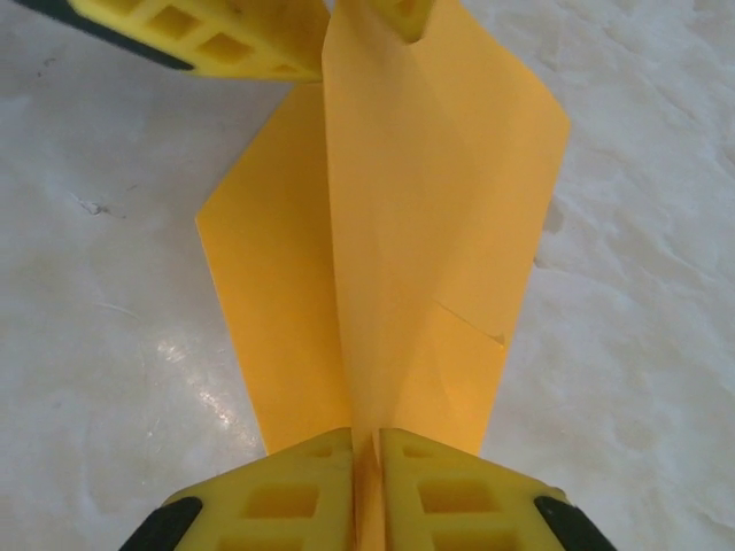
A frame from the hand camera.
Please give distance of pixel (593,43) from pixel (641,84). [centimeters] No need to be exact. Number only.
Answer: 3
Between pixel (641,84) and pixel (132,75), which is nearer the lens?
Answer: pixel (132,75)
Say the depth of pixel (552,457). [centimeters] No need to be exact. Number only.
Answer: 12
Which one is more distant from the lens: pixel (394,100) or pixel (593,43)?
Answer: pixel (593,43)
I'd like to know the distance between pixel (324,421) and pixel (552,457). [centimeters] No need to be exact. Number only.
Answer: 6
Please report the distance between the lens and pixel (324,421). [centimeters] No need to be exact. Number only.
Answer: 11
Tell me the distance from the viewpoint to pixel (647,441). [centimeters] No need to be exact. Number only.
Answer: 13
